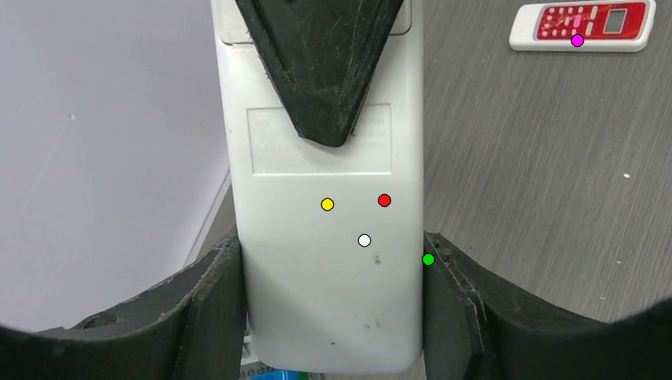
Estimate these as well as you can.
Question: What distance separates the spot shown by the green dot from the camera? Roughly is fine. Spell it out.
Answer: Twelve centimetres

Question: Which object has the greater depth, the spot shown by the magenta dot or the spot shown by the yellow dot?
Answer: The spot shown by the magenta dot

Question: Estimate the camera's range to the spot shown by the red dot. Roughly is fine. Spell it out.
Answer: Eleven centimetres

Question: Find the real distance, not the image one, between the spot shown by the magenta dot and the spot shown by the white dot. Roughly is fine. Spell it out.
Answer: Forty-three centimetres

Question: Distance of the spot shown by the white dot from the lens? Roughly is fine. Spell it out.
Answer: Twelve centimetres

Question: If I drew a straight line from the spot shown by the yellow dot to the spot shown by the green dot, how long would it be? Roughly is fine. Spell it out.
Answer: Three centimetres

